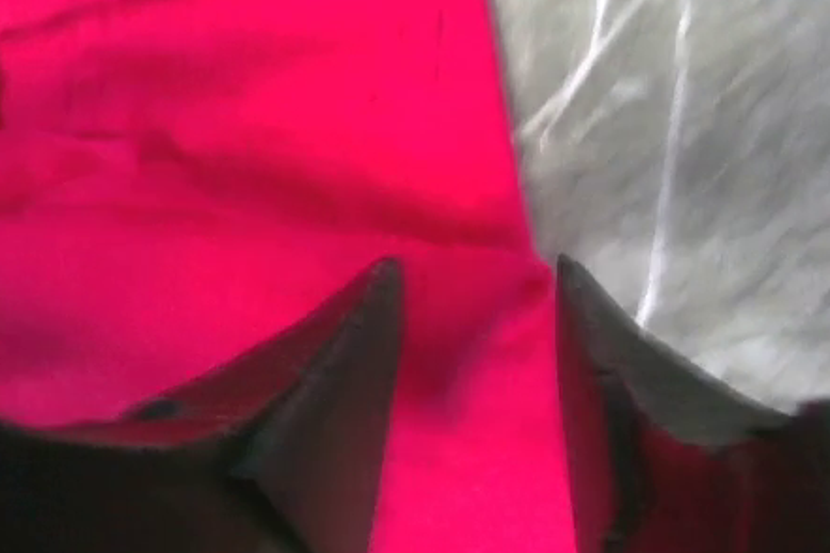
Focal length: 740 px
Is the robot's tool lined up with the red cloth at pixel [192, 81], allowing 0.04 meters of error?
No
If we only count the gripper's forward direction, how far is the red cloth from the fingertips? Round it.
0.06 meters
